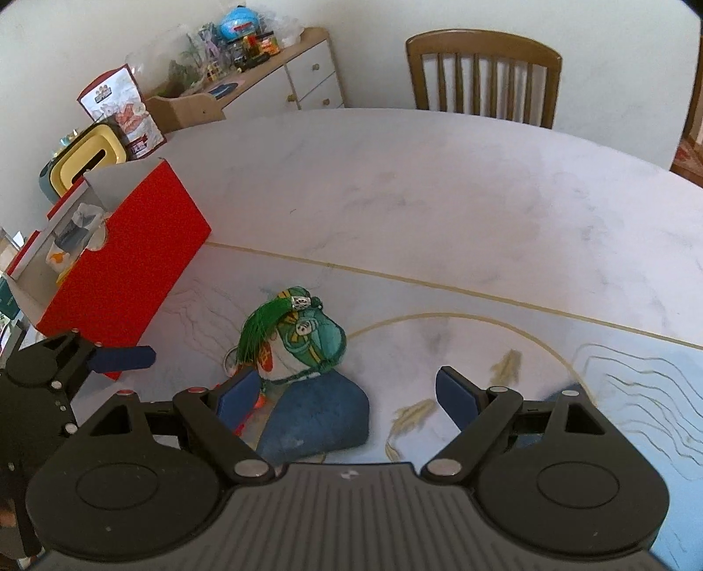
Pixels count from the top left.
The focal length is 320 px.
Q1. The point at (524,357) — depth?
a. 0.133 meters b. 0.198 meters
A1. b

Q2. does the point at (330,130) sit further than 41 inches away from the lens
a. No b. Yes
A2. a

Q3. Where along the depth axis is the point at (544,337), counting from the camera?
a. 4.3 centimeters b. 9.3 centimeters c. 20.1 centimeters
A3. c

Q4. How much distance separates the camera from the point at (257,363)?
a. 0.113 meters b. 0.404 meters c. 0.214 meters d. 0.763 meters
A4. c

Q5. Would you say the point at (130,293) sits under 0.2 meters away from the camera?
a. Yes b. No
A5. b

